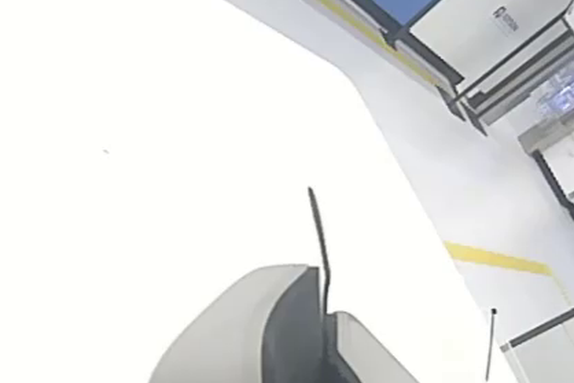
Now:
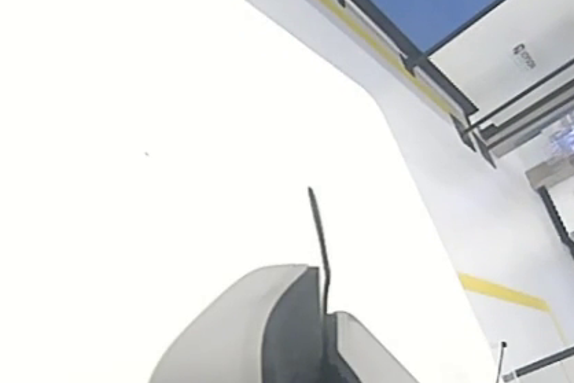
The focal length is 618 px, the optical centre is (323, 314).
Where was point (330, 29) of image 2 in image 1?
[305, 10]
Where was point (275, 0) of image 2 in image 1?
out of view
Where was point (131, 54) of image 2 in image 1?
[82, 51]
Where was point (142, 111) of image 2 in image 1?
[98, 108]
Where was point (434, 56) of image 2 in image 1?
[415, 28]
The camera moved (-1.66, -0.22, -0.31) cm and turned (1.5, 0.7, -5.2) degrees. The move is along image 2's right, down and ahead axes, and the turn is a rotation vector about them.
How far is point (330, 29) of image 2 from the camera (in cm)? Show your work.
Match in image 1: (305, 10)
Lens distortion: small
Without the rotation = (305, 10) rotated by (-1.5, -0.7, 5.2) degrees = (324, 29)
Parallax in x = 324 - 330 = -6 px, too small to triangulate
Depth ≈ 270.0 cm
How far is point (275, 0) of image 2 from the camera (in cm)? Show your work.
Match in image 1: out of view, so can't triangulate
Depth ≈ 230.9 cm
